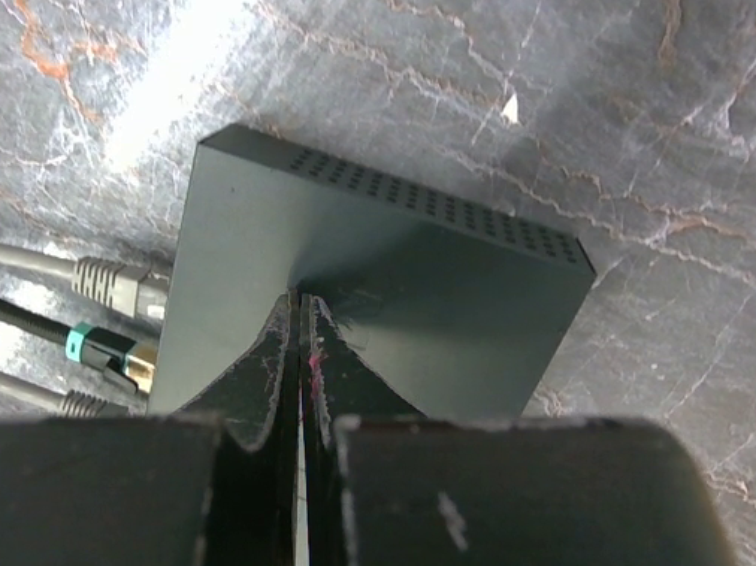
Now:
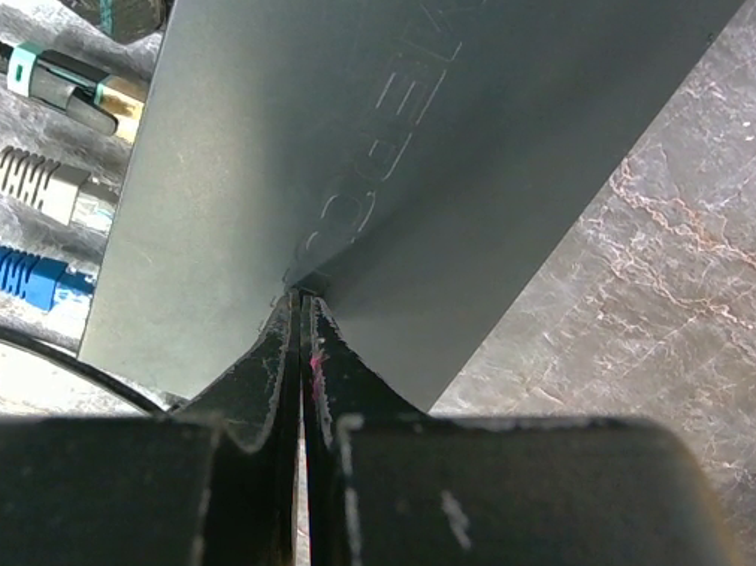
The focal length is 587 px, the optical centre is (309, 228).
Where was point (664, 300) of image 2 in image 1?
hidden
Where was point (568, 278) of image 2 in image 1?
hidden
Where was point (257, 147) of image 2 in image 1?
hidden
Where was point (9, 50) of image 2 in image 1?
[67, 330]
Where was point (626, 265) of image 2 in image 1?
hidden
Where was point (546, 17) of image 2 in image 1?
[427, 324]
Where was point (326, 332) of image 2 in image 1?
on the gripper
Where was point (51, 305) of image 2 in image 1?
hidden
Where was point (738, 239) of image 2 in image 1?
hidden
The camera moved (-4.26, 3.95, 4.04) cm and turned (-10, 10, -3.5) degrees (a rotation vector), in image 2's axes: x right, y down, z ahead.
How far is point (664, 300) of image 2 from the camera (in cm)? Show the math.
Same point in image 1: hidden, so can't triangulate
Estimated depth: about 17.2 cm
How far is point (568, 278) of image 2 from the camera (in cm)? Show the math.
Same point in image 1: hidden, so can't triangulate
Estimated depth: about 17.0 cm
